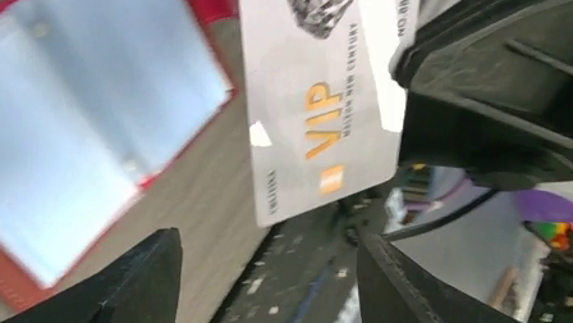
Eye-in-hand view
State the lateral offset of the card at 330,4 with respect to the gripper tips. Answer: 17 millimetres right
